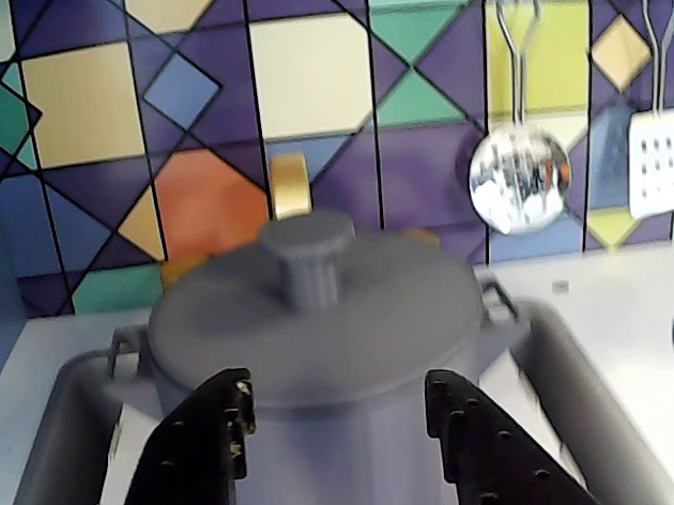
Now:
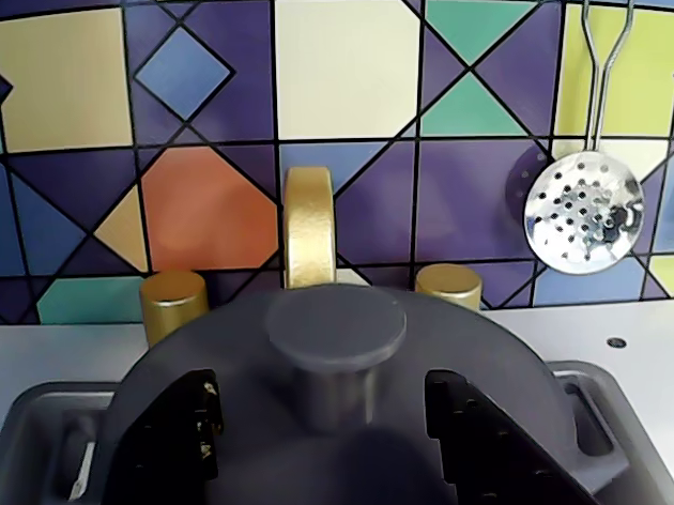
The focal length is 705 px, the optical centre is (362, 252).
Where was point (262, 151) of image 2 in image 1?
[251, 150]
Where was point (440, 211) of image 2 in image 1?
[401, 187]
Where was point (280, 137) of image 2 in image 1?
[264, 136]
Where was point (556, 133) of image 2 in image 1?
[490, 114]
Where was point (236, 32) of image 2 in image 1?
[222, 55]
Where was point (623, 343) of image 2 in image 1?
[566, 284]
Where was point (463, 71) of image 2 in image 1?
[406, 69]
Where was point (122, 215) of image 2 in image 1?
[140, 213]
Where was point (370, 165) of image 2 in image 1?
[340, 155]
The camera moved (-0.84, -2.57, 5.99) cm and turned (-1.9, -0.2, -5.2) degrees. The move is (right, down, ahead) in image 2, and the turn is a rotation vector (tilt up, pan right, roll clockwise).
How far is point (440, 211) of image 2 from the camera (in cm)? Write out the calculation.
Same point in image 1: (401, 187)
Lens distortion: small
With the camera's turn undone = (401, 187) rotated by (1.9, 0.2, 5.2) degrees = (410, 167)
Parallax in y = 167 - 211 = -44 px
Pixels from centre = 167 - 252 = -85 px
Depth = (focal length × move down - pixels from centre × move ahead) / parallax = (705 × (-2.57) - (-85) × 5.99) / (-44) = (-1811.85 - (-509.15)) / (-44) = -1302.7 / (-44) = 29.6 cm
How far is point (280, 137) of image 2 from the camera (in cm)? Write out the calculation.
Same point in image 1: (264, 136)
Lens distortion: small
With the camera's turn undone = (264, 136) rotated by (1.9, 0.2, 5.2) degrees = (278, 104)
Parallax in y = 104 - 137 = -33 px
Pixels from centre = 104 - 252 = -148 px
Depth = (focal length × move down - pixels from centre × move ahead) / parallax = (705 × (-2.57) - (-148) × 5.99) / (-33) = (-1811.85 - (-886.52)) / (-33) = -925.33 / (-33) = 28.0 cm
